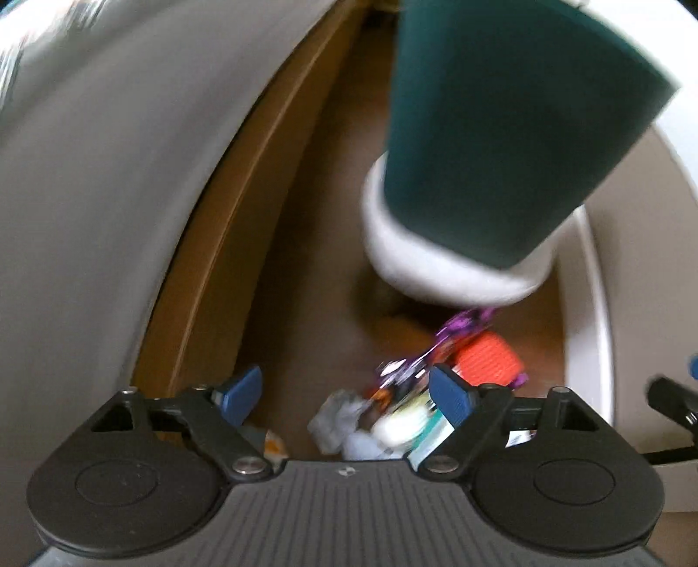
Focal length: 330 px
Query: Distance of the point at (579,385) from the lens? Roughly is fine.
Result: 42 cm
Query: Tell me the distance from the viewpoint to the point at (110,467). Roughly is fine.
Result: 5 cm
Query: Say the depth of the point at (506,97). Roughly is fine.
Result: 17 cm
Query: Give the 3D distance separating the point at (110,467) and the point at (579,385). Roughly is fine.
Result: 57 cm
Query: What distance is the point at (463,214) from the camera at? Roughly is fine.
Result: 28 cm
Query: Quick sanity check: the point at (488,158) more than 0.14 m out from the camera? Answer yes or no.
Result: yes
